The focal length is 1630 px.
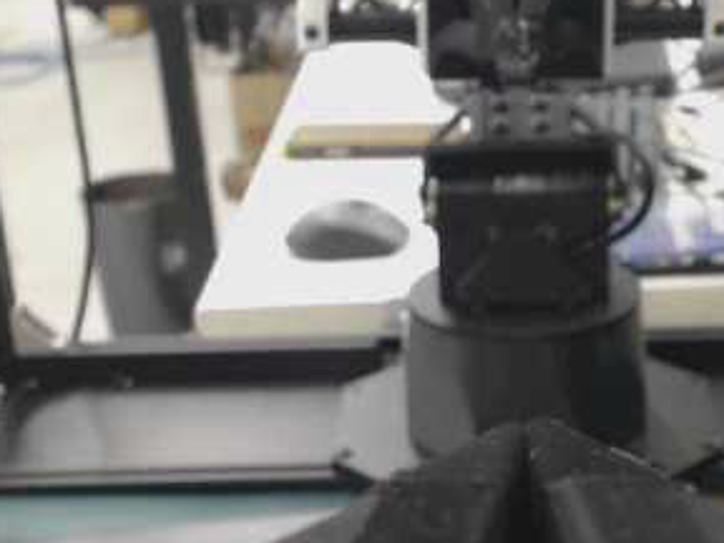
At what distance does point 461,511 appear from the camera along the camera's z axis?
0.12m

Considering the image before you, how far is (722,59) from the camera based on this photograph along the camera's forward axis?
1557 millimetres

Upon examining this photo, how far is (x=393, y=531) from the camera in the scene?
11.4cm

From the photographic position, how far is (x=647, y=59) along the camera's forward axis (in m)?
1.56

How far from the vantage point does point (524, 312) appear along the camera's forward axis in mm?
724

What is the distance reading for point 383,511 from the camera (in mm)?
120

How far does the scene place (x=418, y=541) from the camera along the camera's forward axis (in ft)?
0.36
